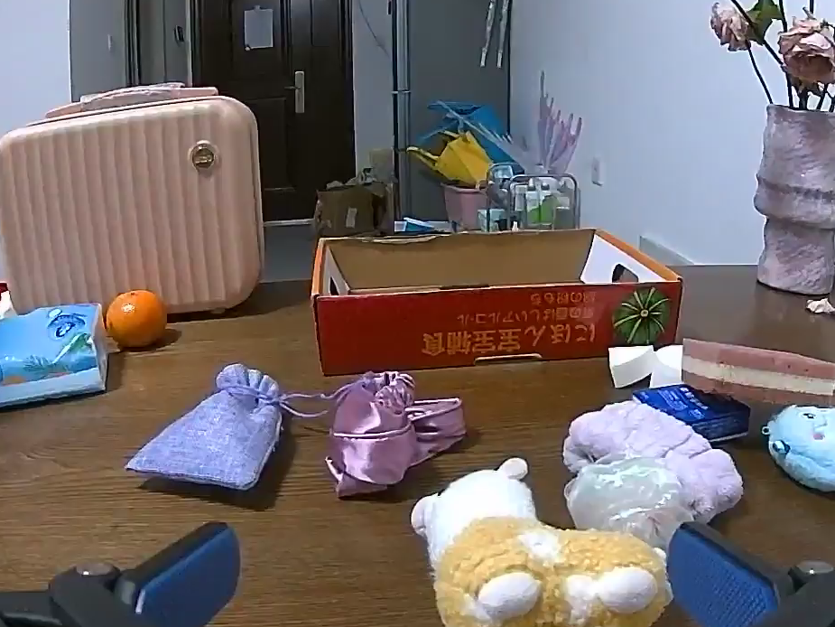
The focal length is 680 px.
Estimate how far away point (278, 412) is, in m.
0.464
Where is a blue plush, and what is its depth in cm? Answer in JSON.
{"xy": [822, 449], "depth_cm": 39.0}
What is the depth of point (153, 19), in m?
3.585
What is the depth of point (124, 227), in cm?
65.5
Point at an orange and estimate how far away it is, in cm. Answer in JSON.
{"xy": [135, 318], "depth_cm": 62.2}
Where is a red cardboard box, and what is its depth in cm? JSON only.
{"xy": [431, 302], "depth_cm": 56.1}
